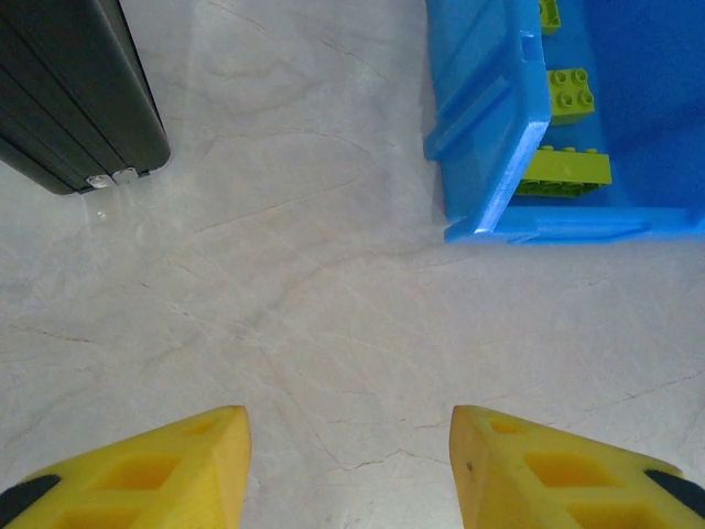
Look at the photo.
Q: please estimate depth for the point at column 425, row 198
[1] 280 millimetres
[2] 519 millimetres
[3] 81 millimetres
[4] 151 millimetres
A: [1]
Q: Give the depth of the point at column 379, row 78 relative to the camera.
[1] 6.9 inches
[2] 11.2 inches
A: [2]
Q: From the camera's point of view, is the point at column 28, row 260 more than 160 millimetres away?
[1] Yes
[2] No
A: [1]
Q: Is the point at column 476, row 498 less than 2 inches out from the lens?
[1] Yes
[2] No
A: [2]
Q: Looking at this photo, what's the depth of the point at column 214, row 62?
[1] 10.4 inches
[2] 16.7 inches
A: [1]
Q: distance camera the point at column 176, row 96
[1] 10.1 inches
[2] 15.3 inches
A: [1]
